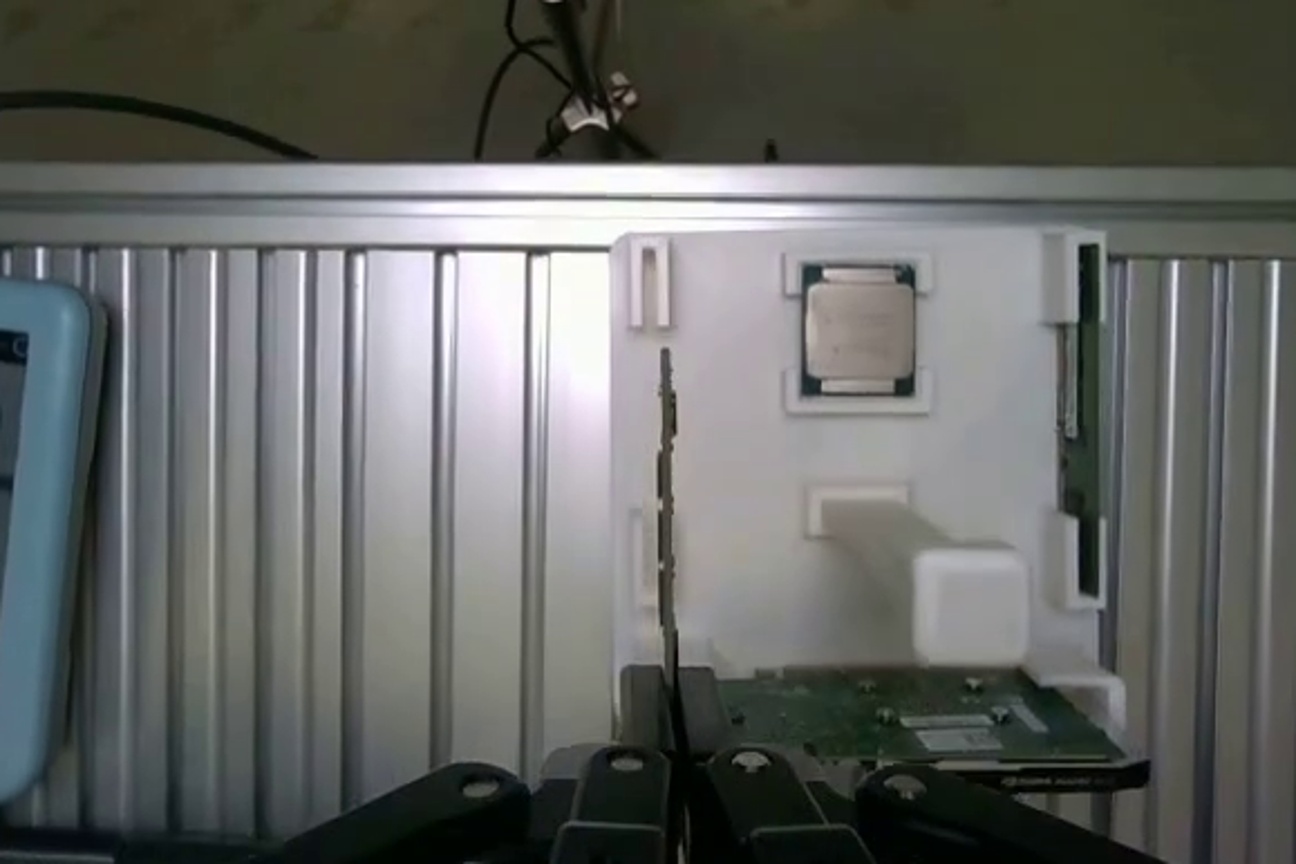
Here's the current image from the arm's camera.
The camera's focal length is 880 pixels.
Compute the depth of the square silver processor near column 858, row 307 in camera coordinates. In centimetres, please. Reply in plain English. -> The camera sees the square silver processor near column 858, row 307 at a depth of 34.5 centimetres.
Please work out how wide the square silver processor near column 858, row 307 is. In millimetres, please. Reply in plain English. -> In reality, the square silver processor near column 858, row 307 is 42 millimetres wide.
